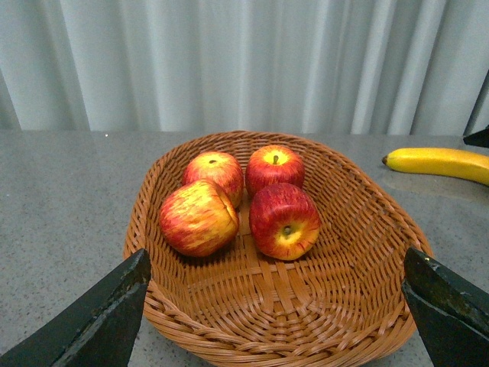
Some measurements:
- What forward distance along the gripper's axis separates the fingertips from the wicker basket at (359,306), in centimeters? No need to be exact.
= 9
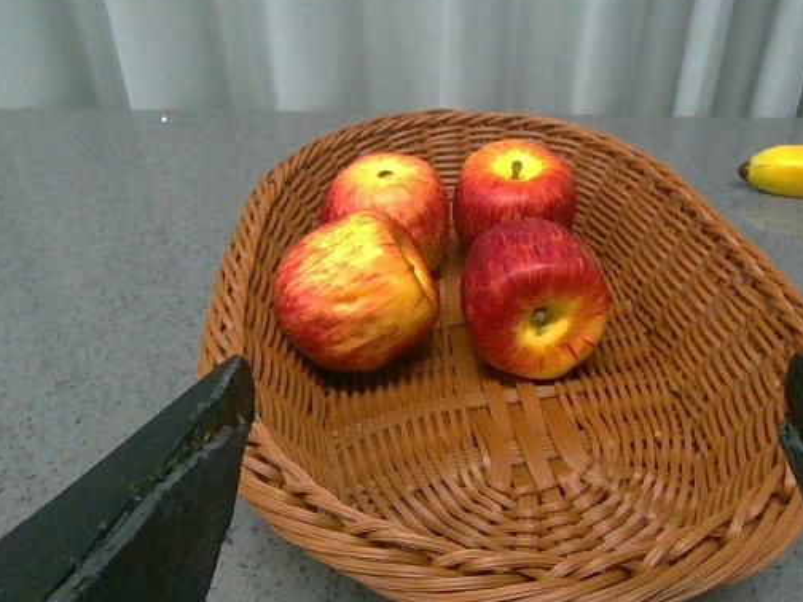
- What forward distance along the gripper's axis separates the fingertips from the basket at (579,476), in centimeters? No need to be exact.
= 9
